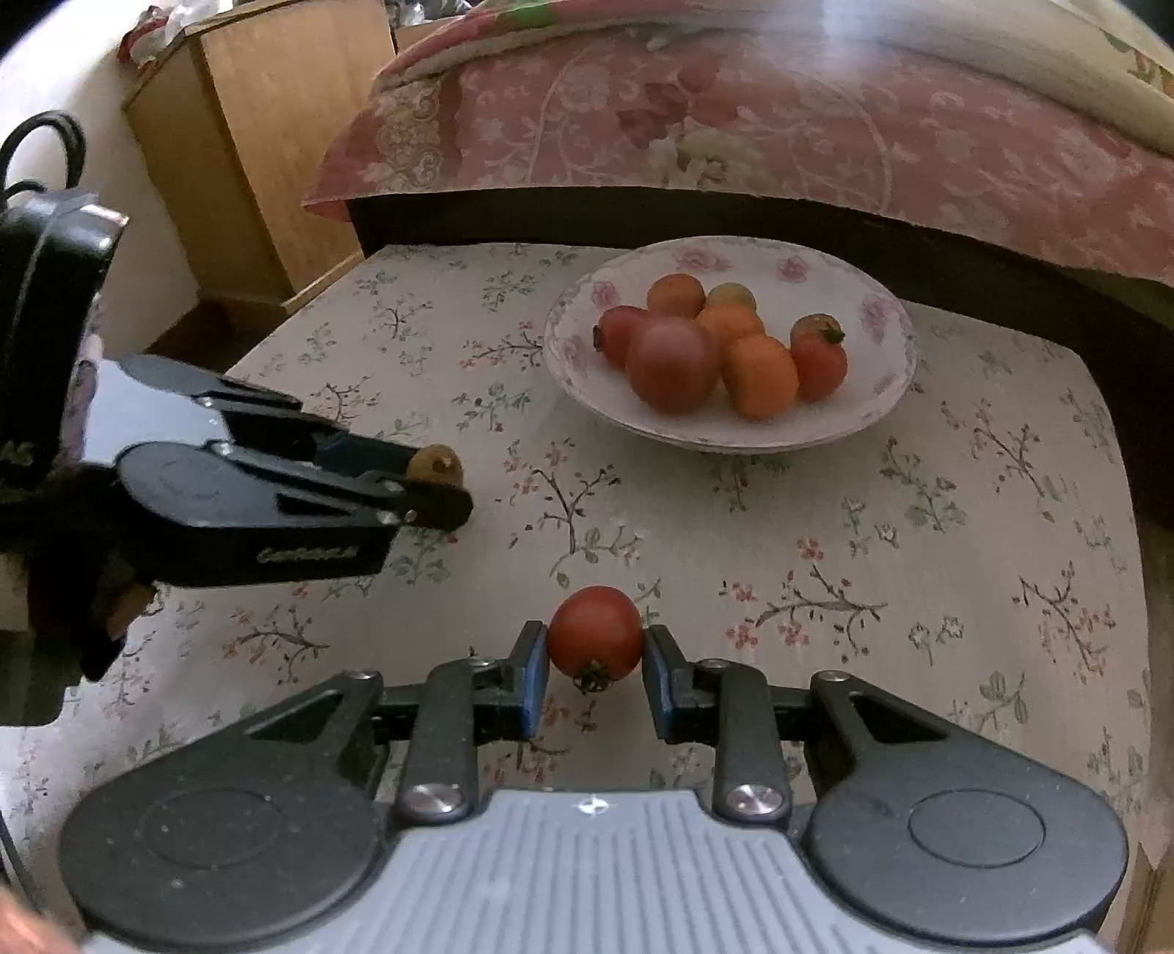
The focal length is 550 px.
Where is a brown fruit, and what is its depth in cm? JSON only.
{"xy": [439, 464], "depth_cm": 22.1}
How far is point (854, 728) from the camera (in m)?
0.070
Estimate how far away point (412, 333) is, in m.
0.338
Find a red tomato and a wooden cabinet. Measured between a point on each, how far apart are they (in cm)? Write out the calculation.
Red tomato: at (596, 633), depth: about 13.4 cm
Wooden cabinet: at (279, 147), depth: about 59.5 cm
Difference in the image plane: about 74.7 cm
Depth difference = 59.5 - 13.4 = 46.1 cm
Total distance = sqrt(difference in the image plane^2 + depth difference^2) = sqrt(74.7^2 + 46.1^2) = 87.8 cm
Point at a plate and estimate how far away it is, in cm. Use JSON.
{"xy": [881, 412], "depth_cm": 18.9}
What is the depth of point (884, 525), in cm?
19.6
